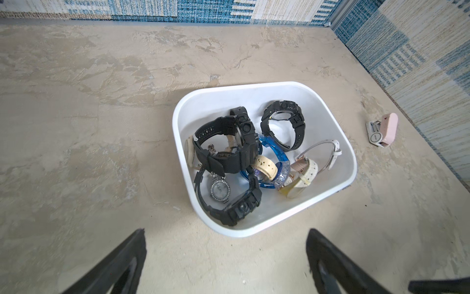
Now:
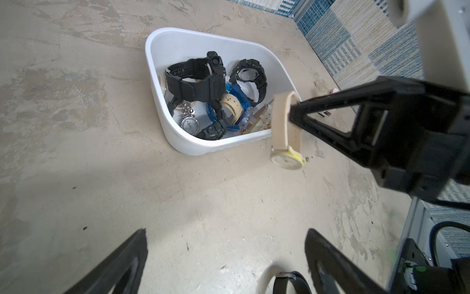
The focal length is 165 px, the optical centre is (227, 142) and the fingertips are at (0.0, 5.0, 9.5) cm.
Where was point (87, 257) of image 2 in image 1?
out of view
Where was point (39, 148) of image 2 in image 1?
[79, 233]
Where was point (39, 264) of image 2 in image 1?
out of view
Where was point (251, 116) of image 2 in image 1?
[289, 170]
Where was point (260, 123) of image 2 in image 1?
[300, 184]
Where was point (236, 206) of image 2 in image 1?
[274, 284]
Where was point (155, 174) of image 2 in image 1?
[185, 251]
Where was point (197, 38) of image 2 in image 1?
[224, 92]
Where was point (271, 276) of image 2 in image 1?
out of view
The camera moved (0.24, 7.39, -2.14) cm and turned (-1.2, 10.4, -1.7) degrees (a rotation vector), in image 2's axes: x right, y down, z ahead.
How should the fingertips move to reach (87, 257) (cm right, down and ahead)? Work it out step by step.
Same point in image 1: out of view, so can't triangulate
Depth by eye ≈ 14.7 cm
Right of the camera ≈ -12.5 cm
Down from the camera ≈ 9.7 cm
Offset = (right, down, depth) - fingertips = (-12.5, 9.7, 14.7) - (0.0, 5.0, 9.5) = (-12.5, 4.7, 5.2) cm
Is that point where the fingertips would close? no
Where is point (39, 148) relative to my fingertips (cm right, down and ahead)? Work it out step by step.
Same point in image 1: (79, 233)
Lens distortion: small
Without the rotation = (79, 233) rotated by (1.2, -10.4, 1.7) degrees = (13, 242)
Shift in y = 242 - 148 = 94 px
Pixels from centre = 242 - 142 = 100 px
Depth = (focal length · move down - pixels from centre · move ahead) / shift = (165 · 7.39 - 100 · (-2.14)) / 94 = (1219.35 - (-214)) / 94 = 1433.35 / 94 = 15.2 cm
Right of the camera = (x - centre x) · depth / focal length = (39 - 227) · 15.2 / 165 = -17.3 cm
Down from the camera = (y - centre y) · depth / focal length = (148 - 142) · 15.2 / 165 = 0.6 cm
Offset = (right, down, depth) - fingertips = (-17.3, 0.6, 15.2) - (0.0, 5.0, 9.5) = (-17.3, -4.4, 5.7) cm
Is that point where the fingertips would close? no
